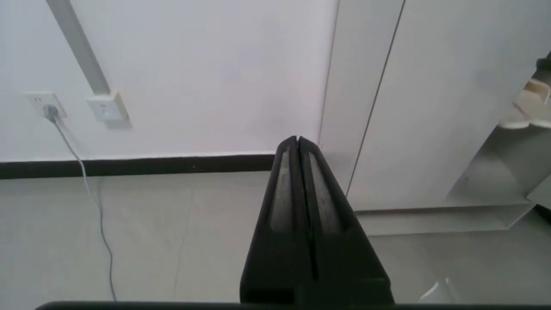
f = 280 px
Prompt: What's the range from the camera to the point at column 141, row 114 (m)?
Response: 0.670 m.

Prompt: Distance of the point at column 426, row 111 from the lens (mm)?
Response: 425 mm.

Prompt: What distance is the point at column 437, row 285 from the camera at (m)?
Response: 0.630 m.

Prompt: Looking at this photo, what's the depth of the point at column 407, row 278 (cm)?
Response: 63.7 cm.

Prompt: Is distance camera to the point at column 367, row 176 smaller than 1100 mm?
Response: Yes.

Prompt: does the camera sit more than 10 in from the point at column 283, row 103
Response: Yes.

